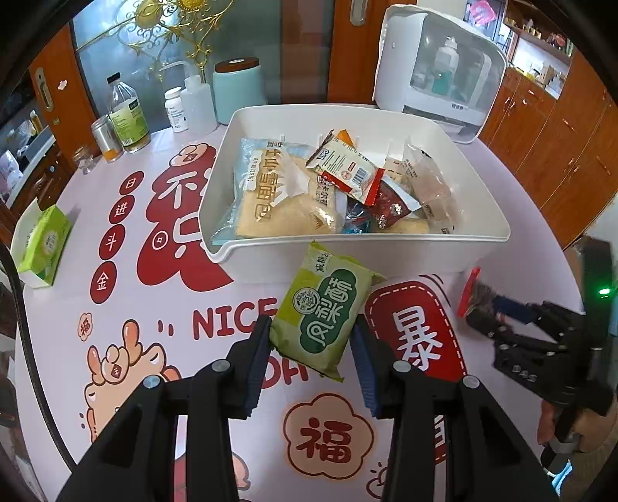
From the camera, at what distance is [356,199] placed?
23.3 centimetres

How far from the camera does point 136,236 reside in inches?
10.51

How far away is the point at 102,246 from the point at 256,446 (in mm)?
334

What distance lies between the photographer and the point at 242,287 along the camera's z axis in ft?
0.783

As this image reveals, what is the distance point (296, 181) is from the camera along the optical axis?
0.215 metres

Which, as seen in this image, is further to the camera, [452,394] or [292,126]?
[292,126]

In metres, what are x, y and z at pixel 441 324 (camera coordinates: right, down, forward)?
(0.147, 0.069, 0.223)

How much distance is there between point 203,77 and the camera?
0.369m

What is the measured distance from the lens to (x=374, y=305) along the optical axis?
234 millimetres

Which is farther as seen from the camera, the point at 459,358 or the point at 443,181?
the point at 443,181

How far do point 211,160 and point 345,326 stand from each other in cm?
36.1

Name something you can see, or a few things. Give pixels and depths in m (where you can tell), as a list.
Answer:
- counter [127, 386]: 0.172 m
- frosted glass panel [116, 50]

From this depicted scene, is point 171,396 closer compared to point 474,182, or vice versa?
point 171,396

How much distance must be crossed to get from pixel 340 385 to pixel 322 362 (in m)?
0.116

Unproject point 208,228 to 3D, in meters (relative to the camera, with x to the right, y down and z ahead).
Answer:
(-0.084, -0.028, 0.189)

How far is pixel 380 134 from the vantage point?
1.070 feet

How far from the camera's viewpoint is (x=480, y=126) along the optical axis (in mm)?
374
